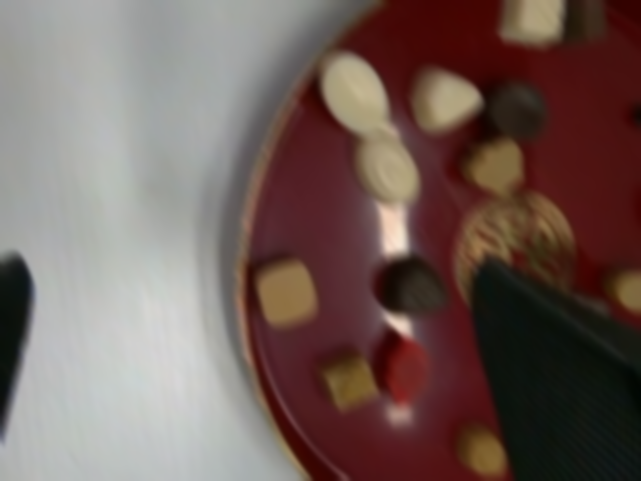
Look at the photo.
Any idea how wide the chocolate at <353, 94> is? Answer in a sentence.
I'd estimate 2.9 centimetres.
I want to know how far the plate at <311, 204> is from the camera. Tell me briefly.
Somewhere near 33.6 centimetres.
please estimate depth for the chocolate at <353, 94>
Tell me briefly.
Around 32.3 centimetres.
